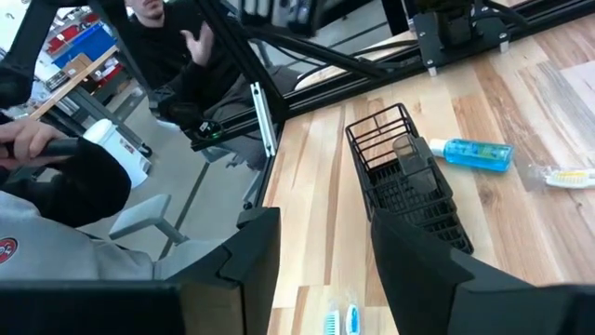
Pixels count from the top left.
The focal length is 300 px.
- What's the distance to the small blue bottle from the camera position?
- ~35.1 cm
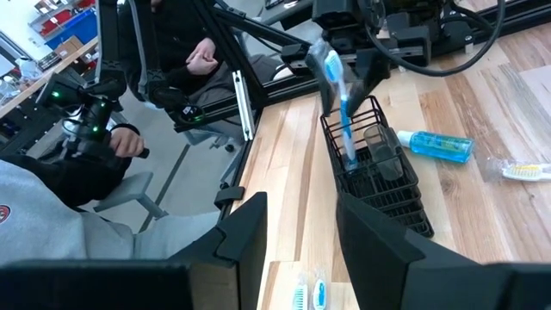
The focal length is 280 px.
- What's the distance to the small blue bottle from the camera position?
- ~35.7 cm
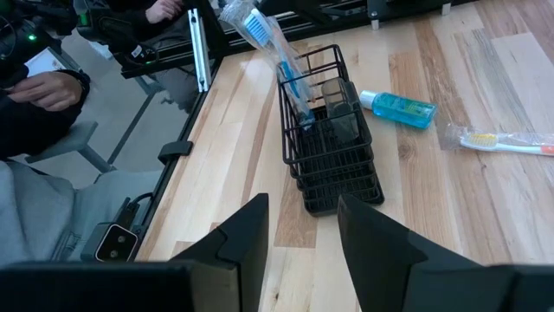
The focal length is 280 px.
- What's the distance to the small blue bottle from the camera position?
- ~32.7 cm
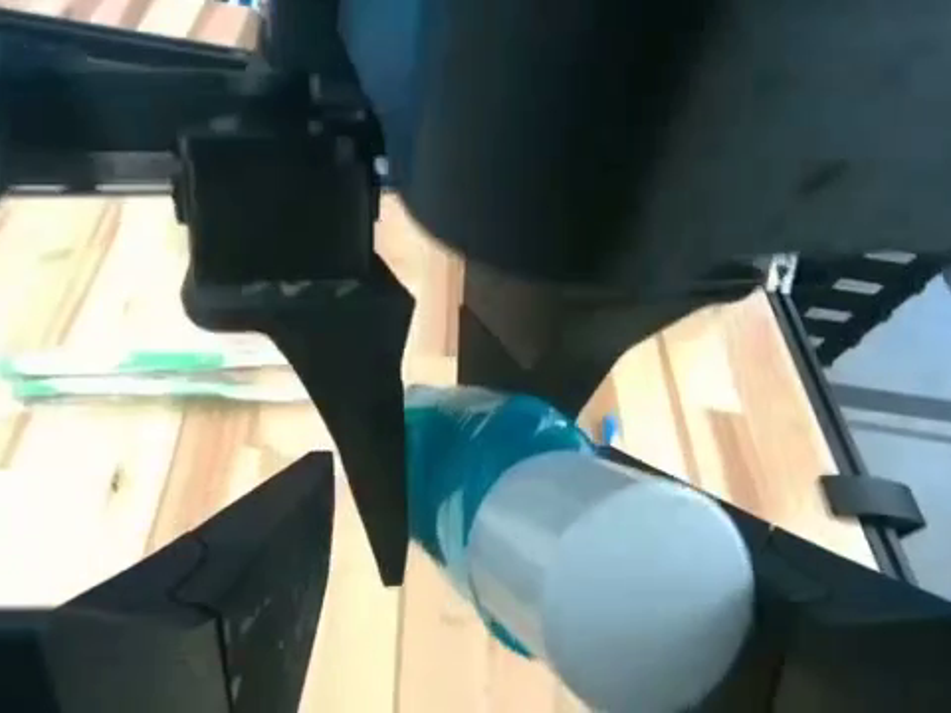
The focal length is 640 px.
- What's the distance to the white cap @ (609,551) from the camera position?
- ~5.9 cm
